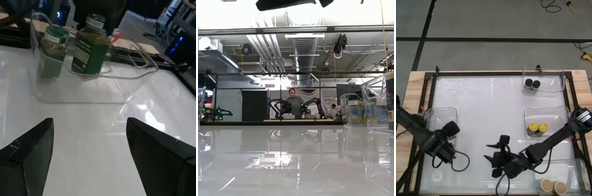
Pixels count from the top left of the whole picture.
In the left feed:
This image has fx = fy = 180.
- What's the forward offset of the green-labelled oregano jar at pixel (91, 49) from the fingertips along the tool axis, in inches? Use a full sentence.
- Measured along the approach axis, the fingertips are short of the green-labelled oregano jar at pixel (91, 49) by 8.0 inches.
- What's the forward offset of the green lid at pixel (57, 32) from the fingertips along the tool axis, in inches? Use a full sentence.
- Measured along the approach axis, the fingertips are short of the green lid at pixel (57, 32) by 9.5 inches.
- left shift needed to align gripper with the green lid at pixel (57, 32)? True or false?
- true
